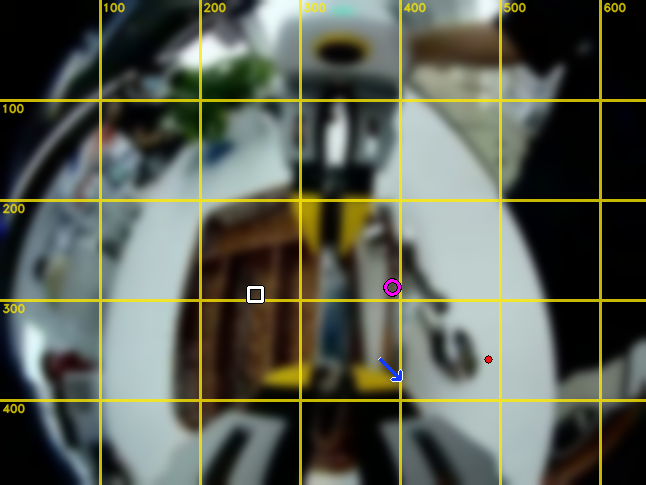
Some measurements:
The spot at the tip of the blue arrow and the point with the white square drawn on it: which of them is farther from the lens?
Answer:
The point with the white square drawn on it
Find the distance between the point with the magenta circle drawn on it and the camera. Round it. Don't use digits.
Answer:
Twenty-four centimetres
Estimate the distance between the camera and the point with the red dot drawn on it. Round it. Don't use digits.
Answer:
Seventeen centimetres
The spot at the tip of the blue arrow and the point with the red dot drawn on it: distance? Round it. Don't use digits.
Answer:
Ten centimetres
